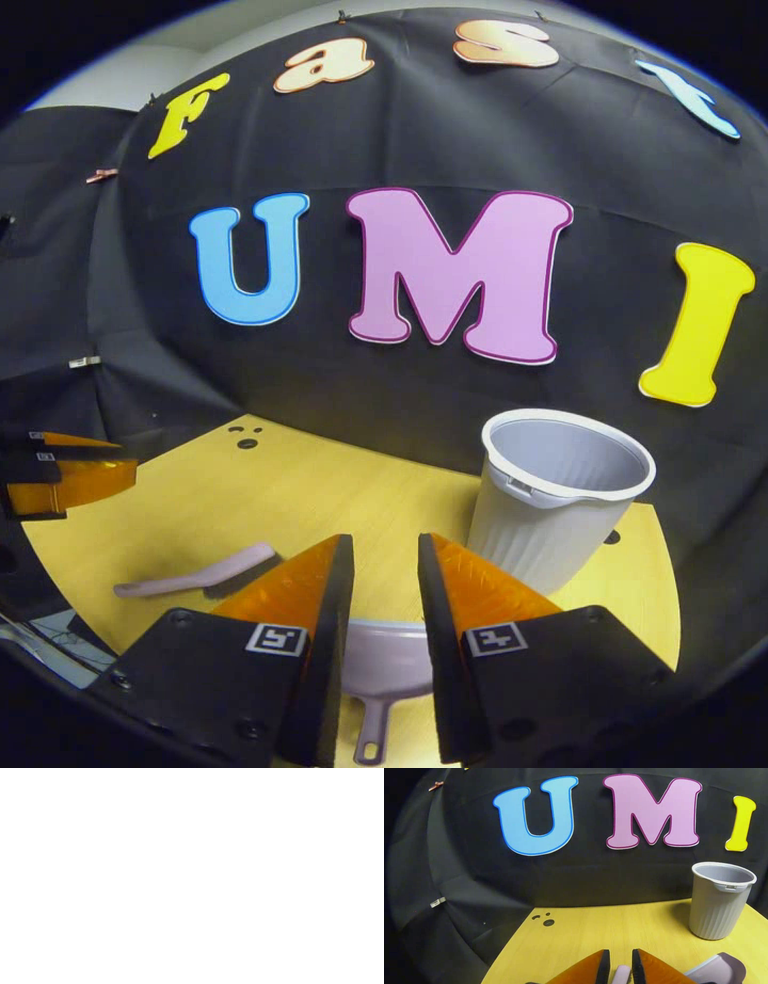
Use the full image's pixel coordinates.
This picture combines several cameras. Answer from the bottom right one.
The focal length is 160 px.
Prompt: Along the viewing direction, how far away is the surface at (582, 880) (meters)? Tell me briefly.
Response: The distance between the lens and the surface at (582, 880) is 0.502 m.

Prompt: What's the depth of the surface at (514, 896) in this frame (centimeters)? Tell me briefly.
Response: The estimated depth of the surface at (514, 896) from the camera is 61.2 cm.

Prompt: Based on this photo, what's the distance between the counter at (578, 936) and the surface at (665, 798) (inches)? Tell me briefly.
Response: Going straight from the counter at (578, 936) to the surface at (665, 798) covers 19.7 in.

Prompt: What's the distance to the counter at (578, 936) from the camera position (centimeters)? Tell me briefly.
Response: The z-distance from the camera to the counter at (578, 936) is 44.9 cm.

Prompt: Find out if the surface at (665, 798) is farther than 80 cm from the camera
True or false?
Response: false

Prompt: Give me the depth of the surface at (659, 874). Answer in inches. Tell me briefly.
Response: The distance between the lens and the surface at (659, 874) is 17.0 in.

